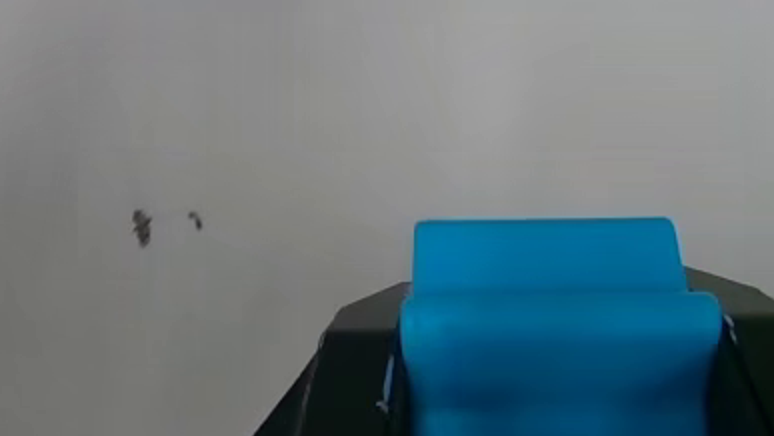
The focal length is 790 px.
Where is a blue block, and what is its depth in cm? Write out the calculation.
Location: (555, 375)
Opposite edges: (409, 377), (711, 374)
Span in pixels = √((711 - 409)² + (377 - 374)²) = 302 px
Actual span ≈ 2.8 cm
Distance = focal length · actual span / span in pixels = 790 · 2.8 / 302 = 7.3 cm
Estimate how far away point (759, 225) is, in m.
0.124
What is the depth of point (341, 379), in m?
0.066
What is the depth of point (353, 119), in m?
0.143
